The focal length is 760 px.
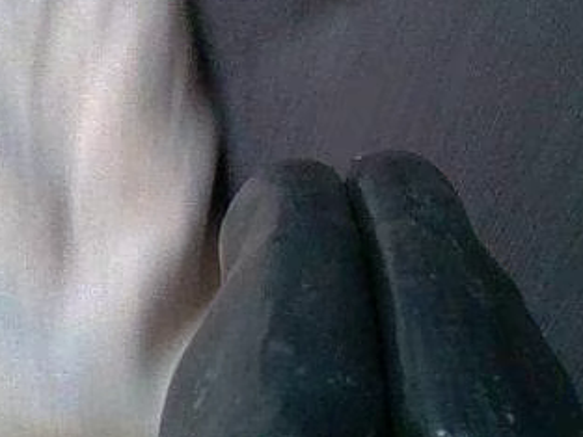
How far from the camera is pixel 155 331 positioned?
20.7cm

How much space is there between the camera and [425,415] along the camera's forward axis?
58 mm

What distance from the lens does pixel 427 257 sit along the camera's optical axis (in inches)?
2.67

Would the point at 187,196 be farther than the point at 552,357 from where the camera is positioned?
Yes

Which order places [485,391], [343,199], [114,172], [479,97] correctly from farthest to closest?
[114,172], [479,97], [343,199], [485,391]

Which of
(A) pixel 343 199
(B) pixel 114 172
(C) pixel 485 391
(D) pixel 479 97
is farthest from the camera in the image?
(B) pixel 114 172

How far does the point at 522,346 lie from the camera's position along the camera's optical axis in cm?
6.2

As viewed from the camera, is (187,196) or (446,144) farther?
(187,196)

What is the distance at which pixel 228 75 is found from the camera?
0.26m

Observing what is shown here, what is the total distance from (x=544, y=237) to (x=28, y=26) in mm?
163

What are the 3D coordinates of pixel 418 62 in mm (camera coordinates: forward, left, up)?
(202, -35, 43)

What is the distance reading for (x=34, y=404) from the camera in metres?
0.18

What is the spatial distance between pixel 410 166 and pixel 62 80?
6.71 inches

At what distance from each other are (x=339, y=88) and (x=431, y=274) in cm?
17.0

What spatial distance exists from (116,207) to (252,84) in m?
0.07

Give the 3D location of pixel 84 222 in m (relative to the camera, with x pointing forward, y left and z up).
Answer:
(0.212, 0.058, -0.001)

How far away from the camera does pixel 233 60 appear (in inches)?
10.21

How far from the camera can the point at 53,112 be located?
22.2 centimetres

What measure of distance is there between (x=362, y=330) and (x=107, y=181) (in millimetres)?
172

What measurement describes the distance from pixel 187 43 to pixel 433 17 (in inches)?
3.76

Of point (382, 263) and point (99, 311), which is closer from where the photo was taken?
point (382, 263)

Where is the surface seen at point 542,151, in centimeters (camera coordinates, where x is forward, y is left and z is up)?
(16.9, -5.7, 1.5)

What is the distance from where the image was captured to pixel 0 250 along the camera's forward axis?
197 mm
